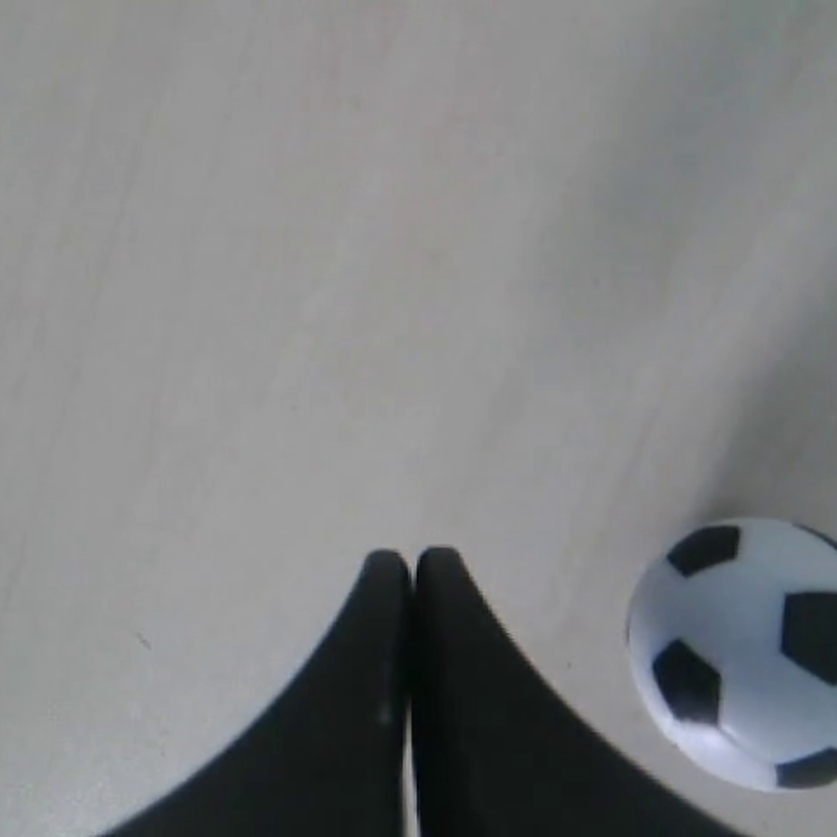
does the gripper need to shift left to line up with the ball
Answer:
no
